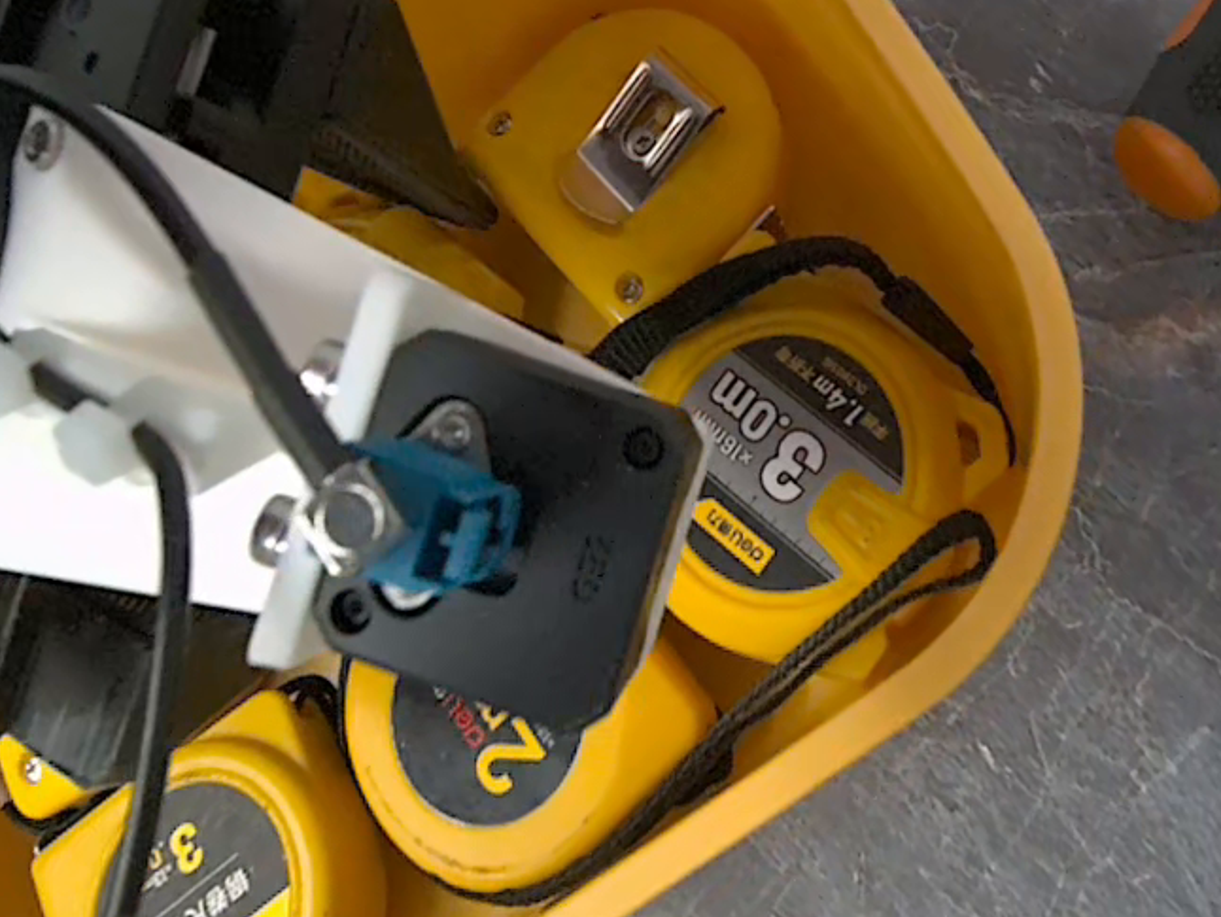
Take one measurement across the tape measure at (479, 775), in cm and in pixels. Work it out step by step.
True size ≈ 5.7 cm
Opposite edges: (357, 783), (678, 763)
Size in pixels = √((678 − 357)² + (783 − 763)²) = 322 px
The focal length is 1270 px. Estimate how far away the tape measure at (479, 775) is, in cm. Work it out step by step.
Depth = focal length × true size / size in pixels = 1270 × 5.7 / 322 = 22.5 cm
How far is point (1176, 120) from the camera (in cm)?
21.9
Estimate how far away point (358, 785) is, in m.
0.234
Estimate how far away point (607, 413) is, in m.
0.129
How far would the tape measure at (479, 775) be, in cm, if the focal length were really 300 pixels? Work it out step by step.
Depth = focal length × true size / size in pixels = 300 × 5.7 / 322 = 5.3 cm
